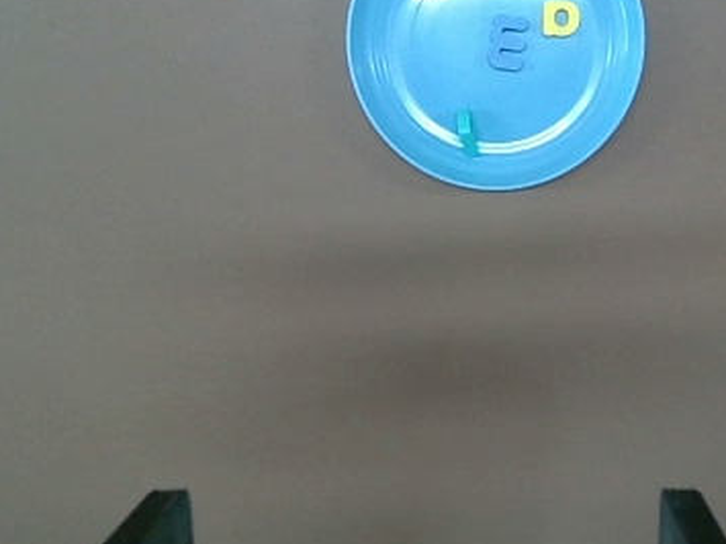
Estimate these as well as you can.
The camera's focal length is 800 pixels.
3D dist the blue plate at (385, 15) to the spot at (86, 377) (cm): 35.5
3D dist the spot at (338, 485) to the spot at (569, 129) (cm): 32.6
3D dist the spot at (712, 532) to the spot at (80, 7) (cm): 55.6
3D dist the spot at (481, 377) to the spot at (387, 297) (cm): 9.3
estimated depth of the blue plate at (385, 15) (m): 0.523
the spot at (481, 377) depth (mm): 598
